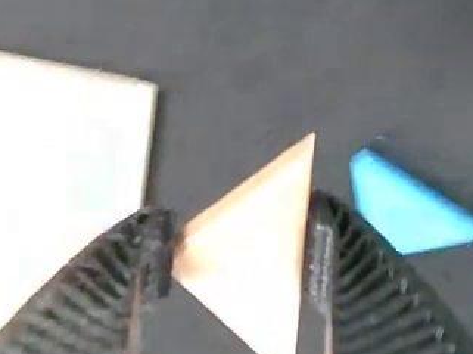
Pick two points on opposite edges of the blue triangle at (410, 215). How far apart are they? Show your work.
Physical span ≈ 4.0 cm
Edges: (349, 174), (455, 246)
Span in the image = √((455 - 349)² + (246 - 174)²) = 128 px
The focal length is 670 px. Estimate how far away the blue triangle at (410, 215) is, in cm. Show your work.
Distance from the camera = focal length × physical span / span in the image = 670 × 4.0 / 128 = 20.9 cm
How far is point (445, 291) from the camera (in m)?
0.23
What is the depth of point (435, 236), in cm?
20.9
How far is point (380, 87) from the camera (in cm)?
19.8
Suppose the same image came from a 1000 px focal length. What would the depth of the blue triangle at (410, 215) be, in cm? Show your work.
Distance from the camera = focal length × physical span / span in the image = 1000 × 4.0 / 128 = 31.2 cm
